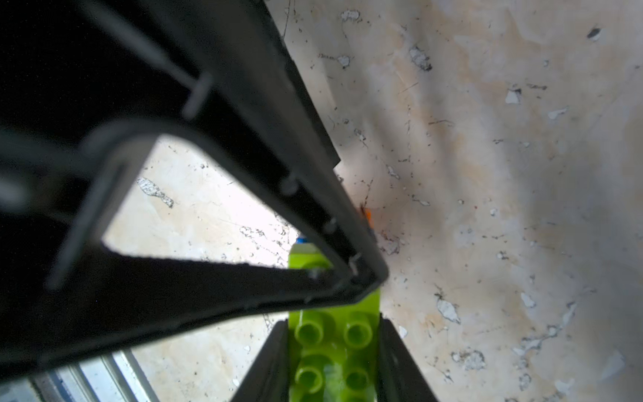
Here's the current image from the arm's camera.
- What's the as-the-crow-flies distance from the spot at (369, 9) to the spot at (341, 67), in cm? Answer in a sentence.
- Measured point to point, the spot at (369, 9) and the spot at (341, 67) are 3.1 cm apart.
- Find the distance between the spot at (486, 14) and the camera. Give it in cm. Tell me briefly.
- The spot at (486, 14) sits 12.4 cm from the camera.
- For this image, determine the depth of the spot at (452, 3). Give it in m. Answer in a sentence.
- The spot at (452, 3) appears at a camera distance of 0.125 m.
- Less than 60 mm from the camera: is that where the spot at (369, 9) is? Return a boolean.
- False
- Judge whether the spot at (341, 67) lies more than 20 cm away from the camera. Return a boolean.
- False
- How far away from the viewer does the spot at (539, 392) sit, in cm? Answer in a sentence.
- The spot at (539, 392) appears at a camera distance of 15.7 cm.
